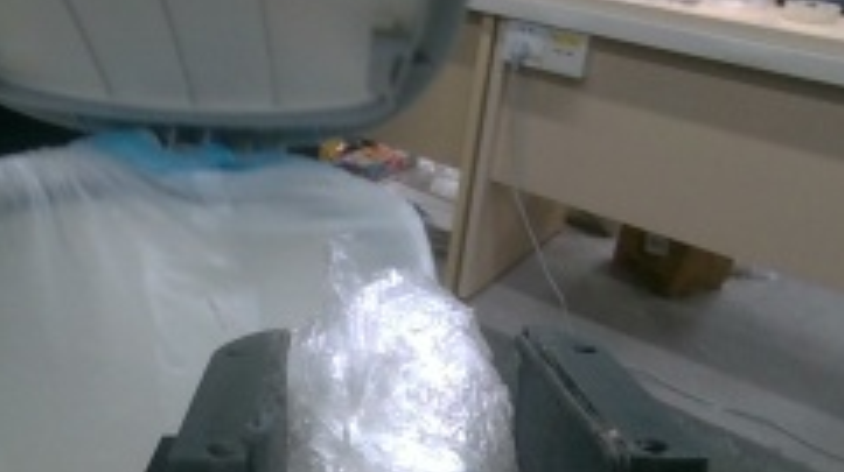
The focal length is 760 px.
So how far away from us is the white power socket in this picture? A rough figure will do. 1.44m
